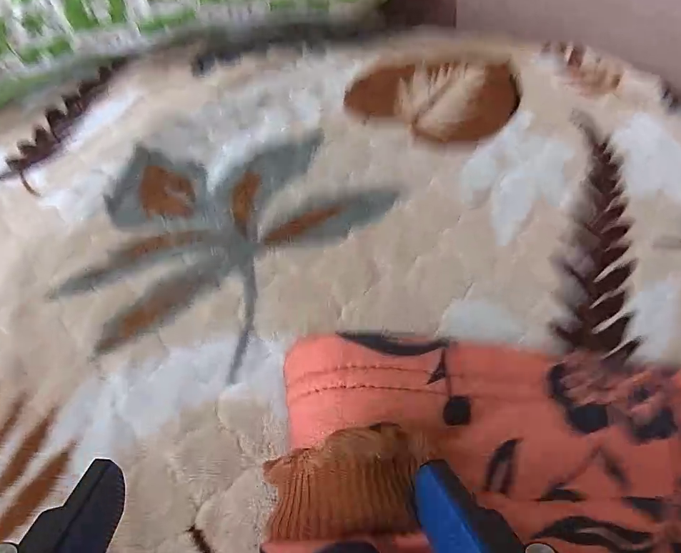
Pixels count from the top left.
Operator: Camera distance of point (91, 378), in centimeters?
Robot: 15.4 centimeters.
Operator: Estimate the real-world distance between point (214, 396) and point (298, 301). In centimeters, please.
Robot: 5.2 centimeters.
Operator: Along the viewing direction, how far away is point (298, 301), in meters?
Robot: 0.181 meters.
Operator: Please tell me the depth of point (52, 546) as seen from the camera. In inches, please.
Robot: 2.3 inches.
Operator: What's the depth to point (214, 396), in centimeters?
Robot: 15.4 centimeters.
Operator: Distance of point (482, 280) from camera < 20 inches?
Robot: Yes.
